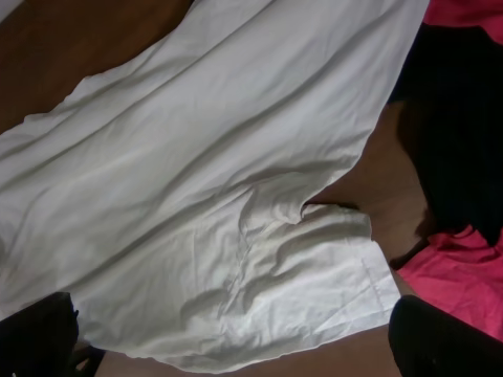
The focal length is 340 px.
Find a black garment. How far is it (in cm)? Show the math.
Position in the image: (467, 74)
Edge pixels: (440, 229), (470, 28)
Span in pixels = √((470 − 440)² + (229 − 28)²) = 203 px
Physical span ≈ 18.1 cm
Distance = focal length × physical span ÷ span in pixels = 340 × 18.1 ÷ 203 = 30.3 cm
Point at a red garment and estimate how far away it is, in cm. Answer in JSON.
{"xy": [500, 286], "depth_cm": 30.6}
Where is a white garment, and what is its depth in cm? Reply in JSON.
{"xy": [125, 204], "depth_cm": 41.6}
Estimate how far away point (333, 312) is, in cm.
37.5
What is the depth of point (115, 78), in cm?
39.9
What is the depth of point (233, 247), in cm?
39.3
